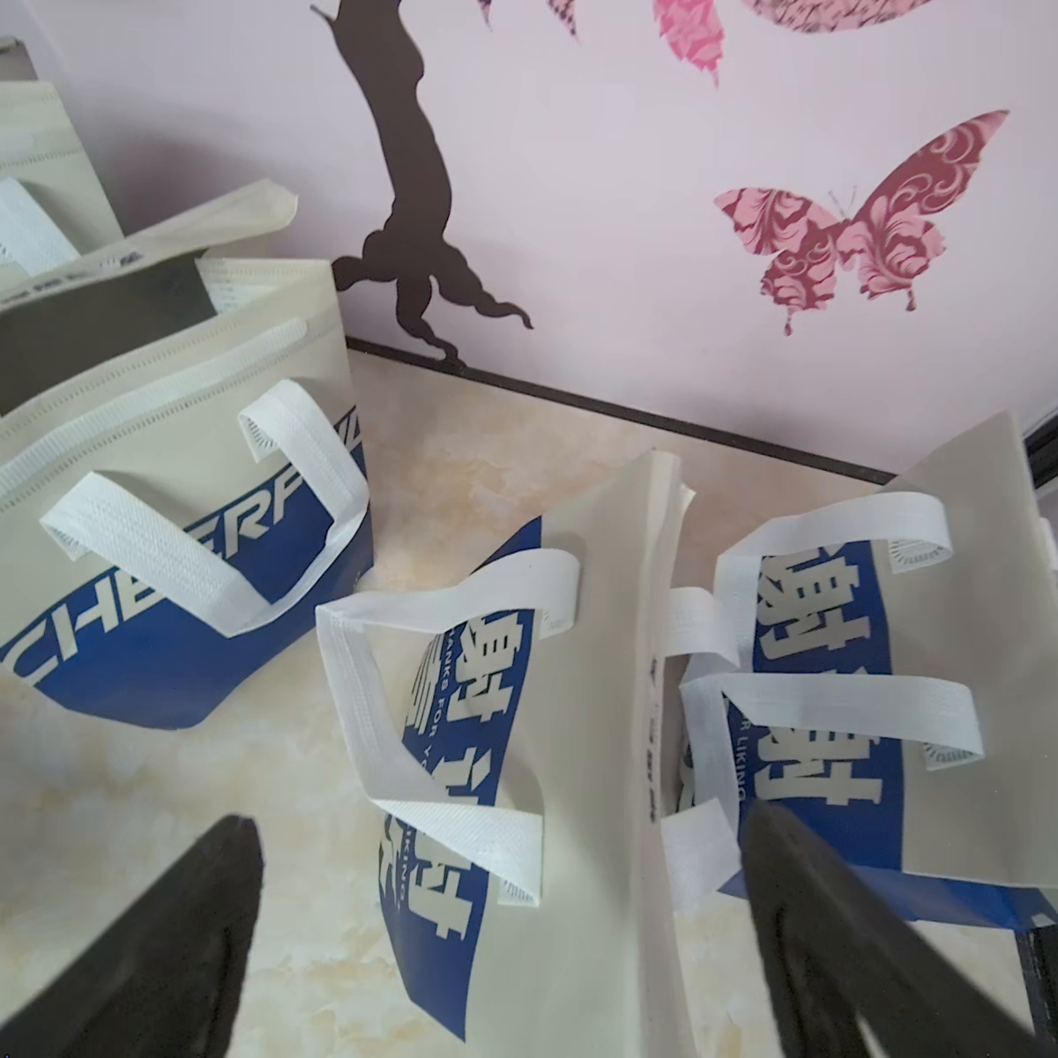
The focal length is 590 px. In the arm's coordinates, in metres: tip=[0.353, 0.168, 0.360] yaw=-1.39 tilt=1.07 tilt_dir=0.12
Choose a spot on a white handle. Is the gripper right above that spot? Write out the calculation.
White handle: at (495, 835)
Going straight down, the gripper lands at: (458, 906)
Offset right in the image ≈ 0.009 m
Offset up in the image ≈ 0.018 m
Image right, in the arm's axes = (cos(yaw), sin(yaw)) = (cos(-1.39), sin(-1.39)) = (0.180, -0.984)
Image up, in the arm's axes = (-sin(yaw), cos(yaw)) = (0.984, 0.180)
Move = offset right · image right + offset up · image up = 0.009 · (0.180, -0.984) + 0.018 · (0.984, 0.180) = (0.019, -0.006) m
New position = tip + move = (0.353, 0.168) + (0.019, -0.006) = (0.372, 0.162) m
Distance to move = √(0.019² + (-0.006)²) = 0.01992 m
Lined up (within 0.02 m)? 0.01992 < 0.02, so yes
